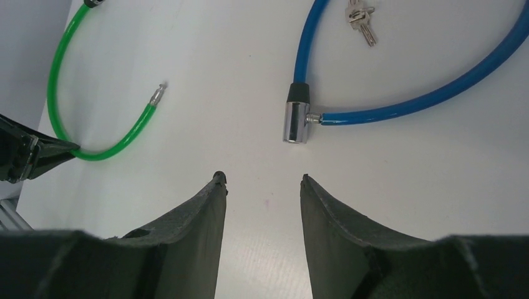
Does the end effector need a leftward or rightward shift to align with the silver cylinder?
Right
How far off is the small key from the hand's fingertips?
0.211 meters
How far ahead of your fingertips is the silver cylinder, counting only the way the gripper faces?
0.115 meters
